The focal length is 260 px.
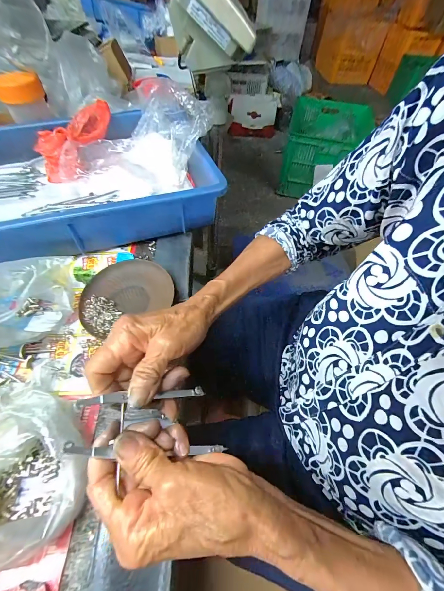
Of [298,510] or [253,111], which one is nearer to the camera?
[298,510]

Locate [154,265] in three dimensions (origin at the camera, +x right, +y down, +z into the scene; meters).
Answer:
(-0.090, -0.040, 0.345)

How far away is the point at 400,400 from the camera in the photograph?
175 mm

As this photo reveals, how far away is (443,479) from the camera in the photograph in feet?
0.528

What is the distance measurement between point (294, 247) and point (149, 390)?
225 mm

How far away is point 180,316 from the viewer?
22.0 centimetres

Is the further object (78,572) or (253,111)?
(253,111)

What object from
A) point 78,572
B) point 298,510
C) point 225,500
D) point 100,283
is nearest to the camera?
point 225,500

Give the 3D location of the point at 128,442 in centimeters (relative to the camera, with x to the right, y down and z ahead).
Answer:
(-6.1, 9.6, 16.9)

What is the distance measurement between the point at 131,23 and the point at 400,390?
201.9 centimetres

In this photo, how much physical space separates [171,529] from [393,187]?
0.276 m

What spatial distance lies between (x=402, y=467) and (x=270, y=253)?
22.2 centimetres

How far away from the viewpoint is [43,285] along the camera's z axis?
0.330 m

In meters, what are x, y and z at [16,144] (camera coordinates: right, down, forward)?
(-0.382, -0.281, 0.481)

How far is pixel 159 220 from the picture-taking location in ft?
1.222

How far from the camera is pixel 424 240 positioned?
16.3 centimetres

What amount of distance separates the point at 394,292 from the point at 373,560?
6.75 inches

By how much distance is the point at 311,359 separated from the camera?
27.1cm

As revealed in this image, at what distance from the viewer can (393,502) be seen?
18.7 centimetres

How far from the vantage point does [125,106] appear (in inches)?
20.95

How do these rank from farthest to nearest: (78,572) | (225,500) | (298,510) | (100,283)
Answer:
(100,283), (78,572), (298,510), (225,500)

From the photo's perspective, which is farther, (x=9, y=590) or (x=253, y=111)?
(x=253, y=111)

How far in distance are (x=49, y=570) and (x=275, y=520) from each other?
0.597ft
